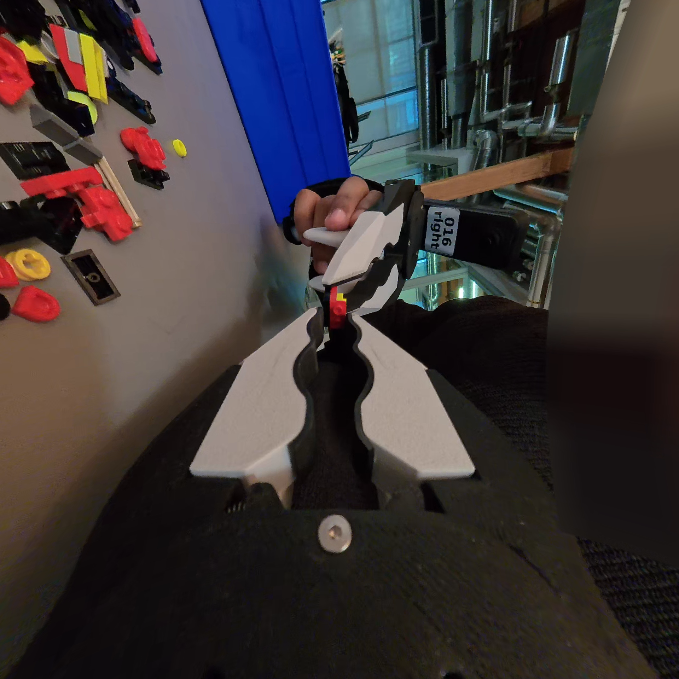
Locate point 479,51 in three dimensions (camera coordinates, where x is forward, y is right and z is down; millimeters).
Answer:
(3481, 1714, -3516)

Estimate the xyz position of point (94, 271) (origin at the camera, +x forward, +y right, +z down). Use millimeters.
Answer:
(91, -78, -22)

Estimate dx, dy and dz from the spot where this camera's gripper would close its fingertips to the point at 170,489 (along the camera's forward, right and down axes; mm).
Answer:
(-92, -36, 46)

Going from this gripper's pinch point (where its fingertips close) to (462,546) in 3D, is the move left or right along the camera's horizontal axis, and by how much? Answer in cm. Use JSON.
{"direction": "right", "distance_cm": 2.1}

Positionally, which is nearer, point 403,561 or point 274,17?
point 403,561

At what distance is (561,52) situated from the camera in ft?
6.901

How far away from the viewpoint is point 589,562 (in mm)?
150

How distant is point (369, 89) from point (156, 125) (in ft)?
21.192

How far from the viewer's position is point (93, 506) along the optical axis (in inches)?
3.07

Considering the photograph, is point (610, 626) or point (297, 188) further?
point (297, 188)

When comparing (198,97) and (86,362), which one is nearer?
(86,362)

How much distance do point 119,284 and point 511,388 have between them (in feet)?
0.874

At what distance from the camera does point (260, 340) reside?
0.224 metres

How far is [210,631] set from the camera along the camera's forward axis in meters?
0.040

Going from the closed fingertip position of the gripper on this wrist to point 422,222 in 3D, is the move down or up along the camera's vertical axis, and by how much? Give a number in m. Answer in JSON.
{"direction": "up", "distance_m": 0.092}

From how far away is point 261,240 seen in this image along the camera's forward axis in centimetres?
28.1

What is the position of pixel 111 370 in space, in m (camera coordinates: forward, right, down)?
(0.092, -0.074, 0.010)

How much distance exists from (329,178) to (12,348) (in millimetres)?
322

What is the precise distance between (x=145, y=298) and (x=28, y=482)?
0.226 feet

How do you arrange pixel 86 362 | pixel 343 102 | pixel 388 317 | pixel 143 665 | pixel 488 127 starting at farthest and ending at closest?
pixel 488 127 > pixel 343 102 > pixel 388 317 > pixel 86 362 > pixel 143 665

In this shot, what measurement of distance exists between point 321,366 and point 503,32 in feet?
16.012

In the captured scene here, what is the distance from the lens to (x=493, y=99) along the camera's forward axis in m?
3.531

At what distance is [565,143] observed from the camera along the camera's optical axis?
2.605 m

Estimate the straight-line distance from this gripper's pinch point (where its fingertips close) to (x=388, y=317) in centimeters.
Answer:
26.9

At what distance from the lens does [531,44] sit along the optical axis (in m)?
2.924

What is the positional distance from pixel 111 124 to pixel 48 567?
0.149 m

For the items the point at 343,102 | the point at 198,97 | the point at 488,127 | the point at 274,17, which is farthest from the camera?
the point at 488,127
